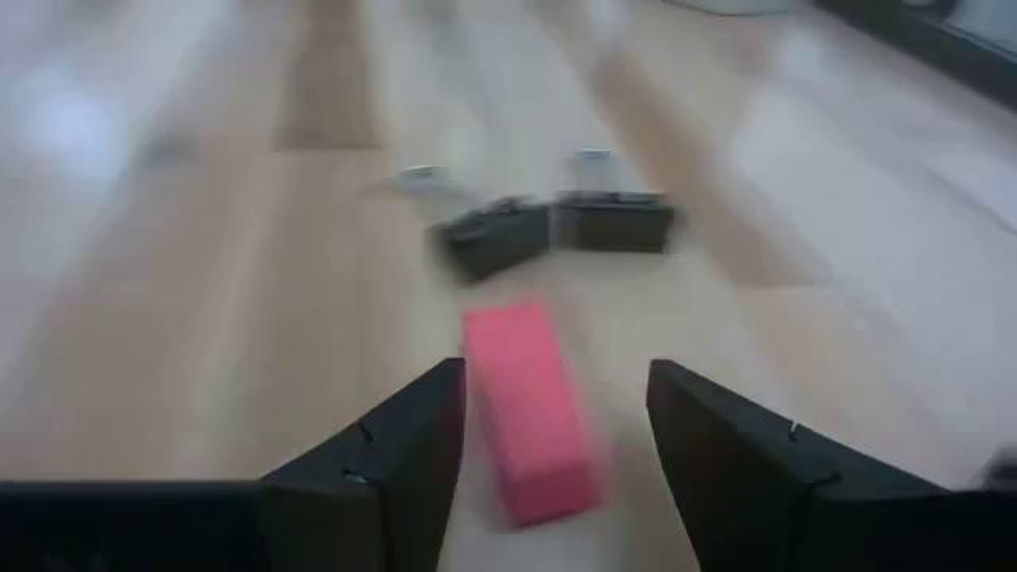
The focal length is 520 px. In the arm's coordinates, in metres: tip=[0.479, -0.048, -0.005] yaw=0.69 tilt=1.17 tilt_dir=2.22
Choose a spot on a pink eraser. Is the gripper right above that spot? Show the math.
Pink eraser: pixel (533, 409)
Spot straight below the gripper: (554, 390)
Offset right in the picture ≈ -0.005 m
Offset up in the picture ≈ -0.005 m
Picture right, in the arm's axes = (cos(yaw), sin(yaw)) = (cos(0.69), sin(0.69)) = (0.771, 0.637)
Picture up, in the arm's axes = (-sin(yaw), cos(yaw)) = (-0.637, 0.771)
Move = offset right × picture right + offset up × picture up = -0.005 × (0.771, 0.637) + (-0.005) × (-0.637, 0.771) = (-0.001, -0.007) m
Goal = tip + move = (0.479, -0.048) + (-0.001, -0.007) = (0.478, -0.055) m
Distance to move = √((-0.001)² + (-0.007)²) = 0.007 m
Lined up (within 0.02 m)? 0.007 < 0.02, so yes
